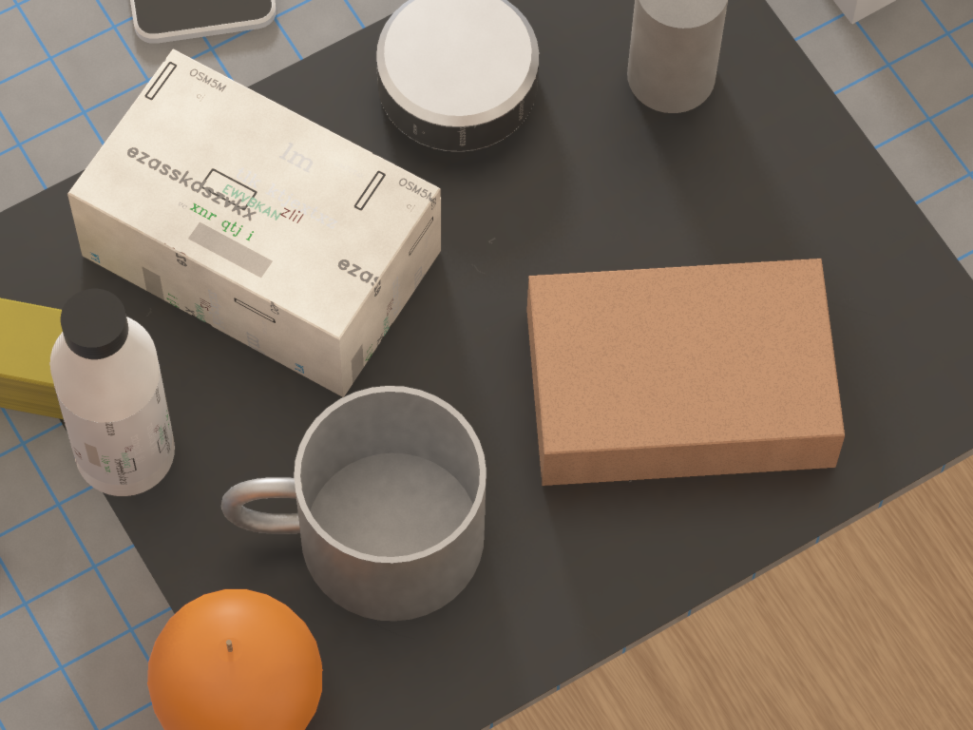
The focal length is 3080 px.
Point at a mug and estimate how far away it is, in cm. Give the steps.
Location: (381, 503)
Edge pixels: (314, 580), (449, 405)
Size in pixels = sqrt((449 - 314)^2 + (580 - 405)^2) = 221 px
Real size: about 11.3 cm
Distance = focal length * real size / size in pixels = 3080 * 11.3 / 221 = 157.5 cm
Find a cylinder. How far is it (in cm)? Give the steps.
Location: (675, 51)
Edge pixels: (630, 49), (717, 58)
Size in pixels = sqrt((717 - 630)^2 + (58 - 49)^2) = 87 px
Real size: about 4.5 cm
Distance = focal length * real size / size in pixels = 3080 * 4.5 / 87 = 159.3 cm
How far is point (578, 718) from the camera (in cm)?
238.6
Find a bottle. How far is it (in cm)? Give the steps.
Location: (111, 395)
Edge pixels: (60, 404), (161, 379)
Size in pixels = sqrt((161 - 60)^2 + (404 - 379)^2) = 104 px
Real size: about 4.9 cm
Distance = focal length * real size / size in pixels = 3080 * 4.9 / 104 = 145.1 cm
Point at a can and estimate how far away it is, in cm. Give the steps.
Location: (457, 71)
Edge pixels: (377, 76), (537, 76)
Size in pixels = 537 - 377 = 160 px
Real size: about 8.3 cm
Distance = focal length * real size / size in pixels = 3080 * 8.3 / 160 = 159.8 cm
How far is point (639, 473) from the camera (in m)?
1.536
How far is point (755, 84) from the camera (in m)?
1.641
